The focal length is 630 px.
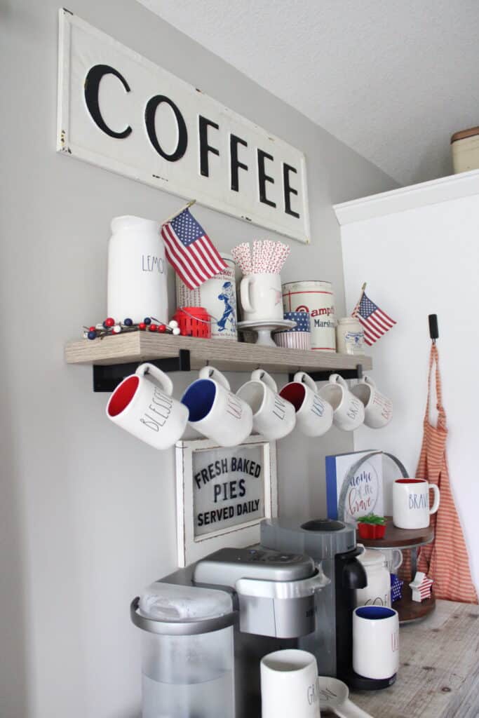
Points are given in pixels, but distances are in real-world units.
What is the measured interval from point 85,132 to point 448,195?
3.50 feet

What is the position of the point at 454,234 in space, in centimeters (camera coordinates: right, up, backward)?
(60, 35, -174)

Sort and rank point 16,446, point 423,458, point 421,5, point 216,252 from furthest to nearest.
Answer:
point 423,458
point 421,5
point 216,252
point 16,446

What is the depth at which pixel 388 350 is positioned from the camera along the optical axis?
6.10 feet

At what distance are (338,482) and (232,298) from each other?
0.58 meters

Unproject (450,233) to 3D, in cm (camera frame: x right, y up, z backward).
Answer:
(59, 35, -175)

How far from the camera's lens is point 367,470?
1.68 metres

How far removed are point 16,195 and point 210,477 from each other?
65 centimetres

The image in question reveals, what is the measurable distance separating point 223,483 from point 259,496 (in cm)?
14

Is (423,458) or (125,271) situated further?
(423,458)

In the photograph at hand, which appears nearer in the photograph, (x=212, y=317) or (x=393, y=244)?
(x=212, y=317)

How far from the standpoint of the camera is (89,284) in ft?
3.56

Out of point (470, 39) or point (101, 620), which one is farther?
point (470, 39)

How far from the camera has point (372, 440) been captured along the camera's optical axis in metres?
1.86

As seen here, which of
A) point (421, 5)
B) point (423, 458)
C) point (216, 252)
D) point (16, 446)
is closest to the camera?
point (16, 446)

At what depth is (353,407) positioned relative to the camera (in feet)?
4.68

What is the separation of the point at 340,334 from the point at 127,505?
72cm

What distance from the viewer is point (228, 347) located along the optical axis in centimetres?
110

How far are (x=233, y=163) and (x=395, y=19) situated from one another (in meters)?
0.47

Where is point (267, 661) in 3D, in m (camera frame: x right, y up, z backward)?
(0.04, -0.46, -0.95)

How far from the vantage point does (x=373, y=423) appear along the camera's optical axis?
1605mm

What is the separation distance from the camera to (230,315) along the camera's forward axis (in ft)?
3.94

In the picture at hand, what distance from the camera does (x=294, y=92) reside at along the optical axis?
162cm
